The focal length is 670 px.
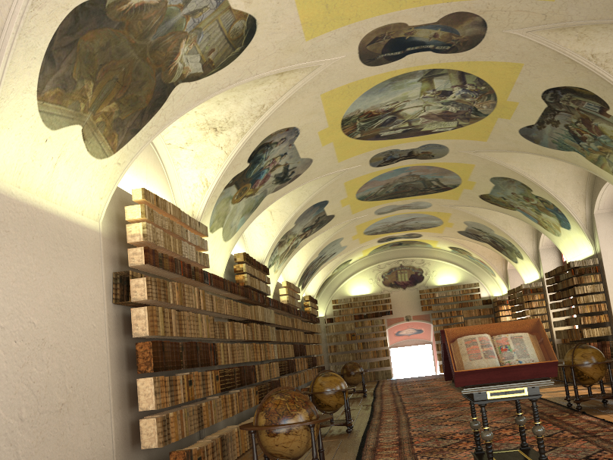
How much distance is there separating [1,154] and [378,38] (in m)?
7.38

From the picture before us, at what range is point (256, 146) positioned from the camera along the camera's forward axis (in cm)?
1490

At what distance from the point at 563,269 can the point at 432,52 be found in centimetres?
1183

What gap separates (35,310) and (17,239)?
0.88 m

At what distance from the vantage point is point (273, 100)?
44.5ft

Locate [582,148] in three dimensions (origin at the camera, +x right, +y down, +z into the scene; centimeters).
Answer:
(699, -205, 1707)

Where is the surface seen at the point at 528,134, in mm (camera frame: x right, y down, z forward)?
(5831, -2505, 17709)

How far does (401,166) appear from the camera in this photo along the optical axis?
2180 cm

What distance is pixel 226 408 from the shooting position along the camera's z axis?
1429 cm

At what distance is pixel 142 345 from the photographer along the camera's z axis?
10435 mm

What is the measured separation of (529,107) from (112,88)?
10.5 meters

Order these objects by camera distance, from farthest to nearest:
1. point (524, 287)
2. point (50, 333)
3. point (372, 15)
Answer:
point (524, 287) > point (372, 15) > point (50, 333)

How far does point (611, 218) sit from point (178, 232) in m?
14.9

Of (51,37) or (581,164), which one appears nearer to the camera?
(51,37)

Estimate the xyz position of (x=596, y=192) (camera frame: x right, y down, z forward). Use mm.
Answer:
(8998, -1172, 20880)

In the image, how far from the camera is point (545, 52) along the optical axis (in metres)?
13.2

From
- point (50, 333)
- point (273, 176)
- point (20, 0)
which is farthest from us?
point (273, 176)

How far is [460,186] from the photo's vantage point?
2451cm

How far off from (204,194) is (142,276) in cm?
380

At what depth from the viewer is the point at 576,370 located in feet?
48.6

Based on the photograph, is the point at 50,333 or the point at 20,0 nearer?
the point at 20,0

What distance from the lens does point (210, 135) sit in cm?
1398
